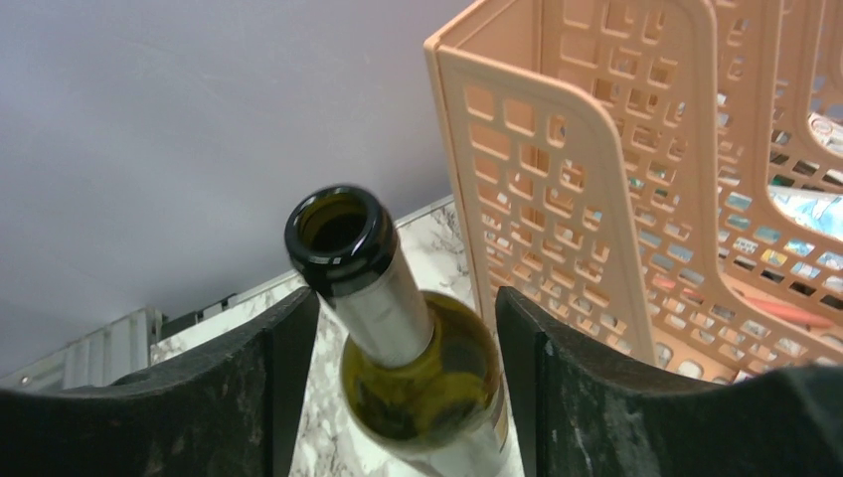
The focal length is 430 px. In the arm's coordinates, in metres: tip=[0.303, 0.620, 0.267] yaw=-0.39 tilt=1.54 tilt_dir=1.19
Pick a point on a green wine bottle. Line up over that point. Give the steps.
Green wine bottle: pixel (418, 378)
Going straight down, the gripper lands at: (408, 295)
Error right in the image ≈ -0.002 m
Error up in the image ≈ -0.018 m
Image right, in the arm's axes = (cos(yaw), sin(yaw)) = (cos(-0.39), sin(-0.39)) = (0.925, -0.380)
Image up, in the arm's axes = (-sin(yaw), cos(yaw)) = (0.380, 0.925)
Move = error right · image right + error up · image up = -0.002 · (0.925, -0.380) + (-0.018) · (0.380, 0.925) = (-0.009, -0.016) m
Target = tip + move = (0.303, 0.620) + (-0.009, -0.016) = (0.294, 0.604) m
Length of the move = √((-0.009)² + (-0.016)²) = 0.018 m
Lined up before moving (within 0.02 m)? 0.018 < 0.02, so yes
